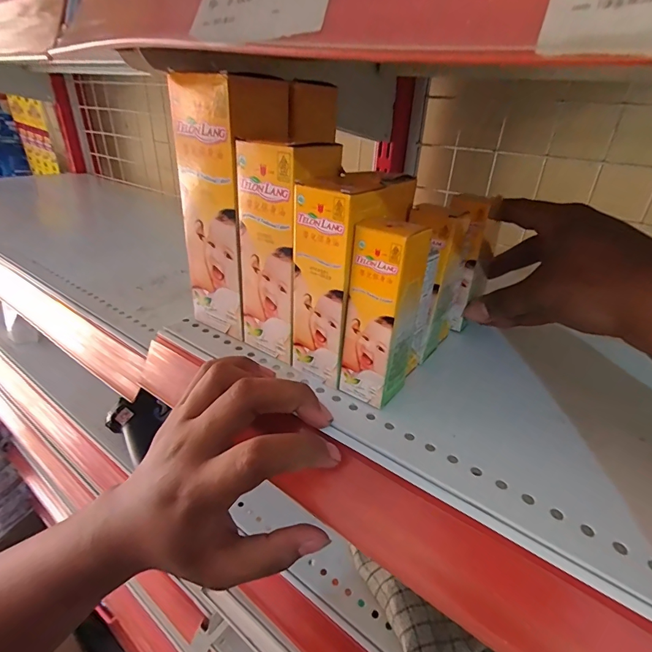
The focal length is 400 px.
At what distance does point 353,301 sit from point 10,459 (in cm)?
133.6

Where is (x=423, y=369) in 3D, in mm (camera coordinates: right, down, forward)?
(68, 30, 282)

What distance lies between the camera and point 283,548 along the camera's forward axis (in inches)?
8.56

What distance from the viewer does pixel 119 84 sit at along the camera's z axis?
0.870 m

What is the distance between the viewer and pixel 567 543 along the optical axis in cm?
17.6

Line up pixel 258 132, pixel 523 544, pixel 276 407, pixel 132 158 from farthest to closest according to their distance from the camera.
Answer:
1. pixel 132 158
2. pixel 258 132
3. pixel 276 407
4. pixel 523 544

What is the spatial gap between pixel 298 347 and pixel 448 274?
0.113 m

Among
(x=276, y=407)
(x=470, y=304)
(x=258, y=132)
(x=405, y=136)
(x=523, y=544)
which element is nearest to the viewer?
(x=523, y=544)

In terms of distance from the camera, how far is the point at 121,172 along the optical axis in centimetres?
93.8

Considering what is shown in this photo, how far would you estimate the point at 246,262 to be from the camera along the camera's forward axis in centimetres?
26.6

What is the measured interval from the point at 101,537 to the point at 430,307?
256mm

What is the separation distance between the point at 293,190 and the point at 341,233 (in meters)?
0.037

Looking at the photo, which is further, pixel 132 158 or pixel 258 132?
pixel 132 158

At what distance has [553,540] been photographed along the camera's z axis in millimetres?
178

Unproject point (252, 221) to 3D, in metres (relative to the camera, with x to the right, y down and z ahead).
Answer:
(-0.046, -0.065, 0.250)

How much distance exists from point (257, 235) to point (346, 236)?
69 mm

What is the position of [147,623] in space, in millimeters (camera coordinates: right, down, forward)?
(-474, 793, 1069)

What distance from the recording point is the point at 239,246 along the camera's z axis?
0.264 metres

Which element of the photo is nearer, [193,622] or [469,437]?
[469,437]

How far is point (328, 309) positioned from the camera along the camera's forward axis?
237mm

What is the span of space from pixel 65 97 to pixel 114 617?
128.7 centimetres

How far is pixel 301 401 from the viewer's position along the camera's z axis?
220mm

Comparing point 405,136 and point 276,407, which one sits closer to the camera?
point 276,407
